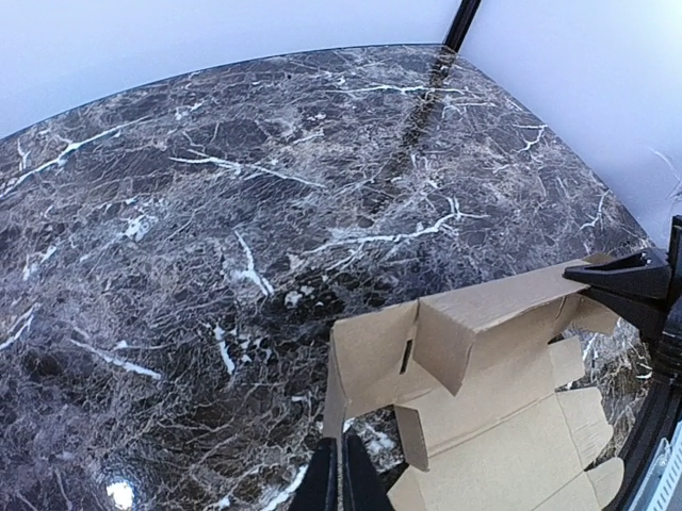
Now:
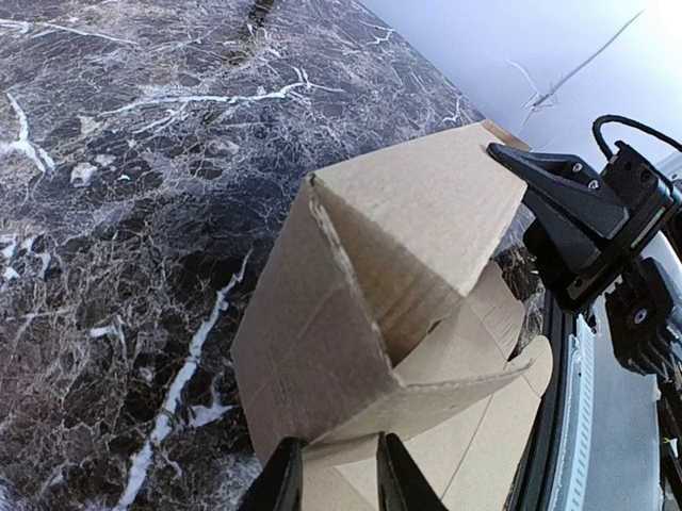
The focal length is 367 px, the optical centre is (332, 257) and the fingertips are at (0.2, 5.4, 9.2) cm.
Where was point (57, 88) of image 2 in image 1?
[270, 229]
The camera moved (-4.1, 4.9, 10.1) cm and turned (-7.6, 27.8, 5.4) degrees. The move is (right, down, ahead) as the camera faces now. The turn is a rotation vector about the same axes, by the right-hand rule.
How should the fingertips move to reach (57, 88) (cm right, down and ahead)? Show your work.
Match in image 1: (270, 229)
Lens distortion: too large to triangulate
Depth by eye ≈ 16.0 cm
Right of the camera ≈ -16.5 cm
Down from the camera ≈ -10.1 cm
Offset = (right, down, depth) - fingertips = (-16.5, -10.1, 16.0) - (0.2, 5.4, 9.2) = (-16.7, -15.5, 6.8) cm
Between the fingers? no
